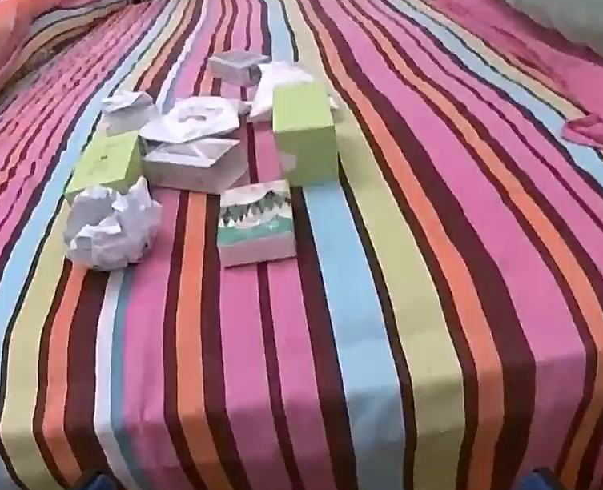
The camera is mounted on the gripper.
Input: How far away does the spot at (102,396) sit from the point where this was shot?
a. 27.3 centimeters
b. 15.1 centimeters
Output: a
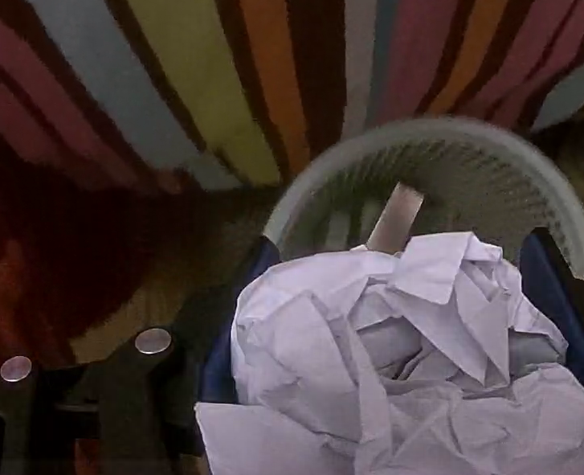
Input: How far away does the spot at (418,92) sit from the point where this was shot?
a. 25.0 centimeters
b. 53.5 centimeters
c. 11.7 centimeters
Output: a
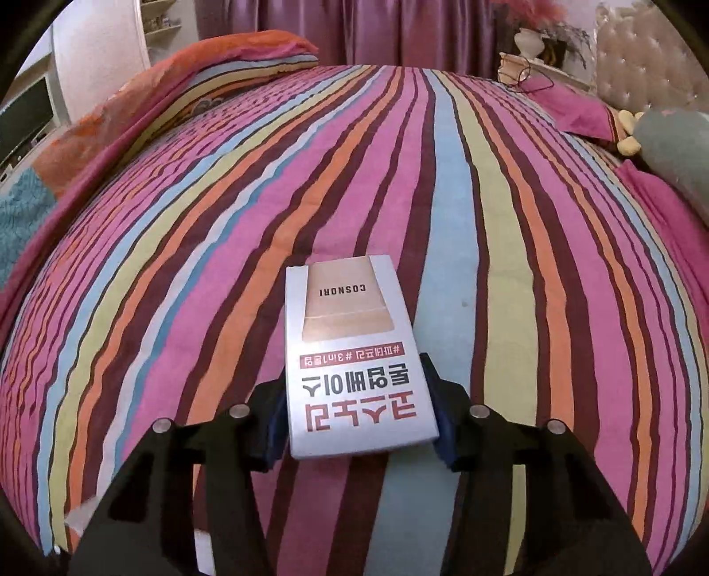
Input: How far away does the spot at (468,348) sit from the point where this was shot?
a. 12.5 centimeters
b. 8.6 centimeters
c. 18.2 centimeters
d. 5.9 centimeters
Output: a
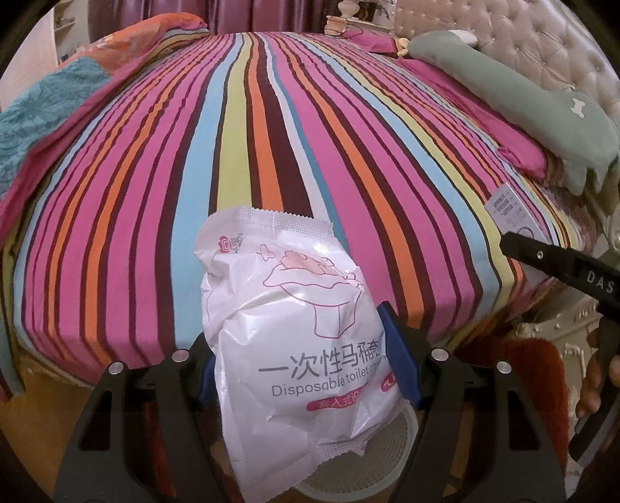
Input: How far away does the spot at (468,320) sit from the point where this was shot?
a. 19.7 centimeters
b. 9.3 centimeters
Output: a
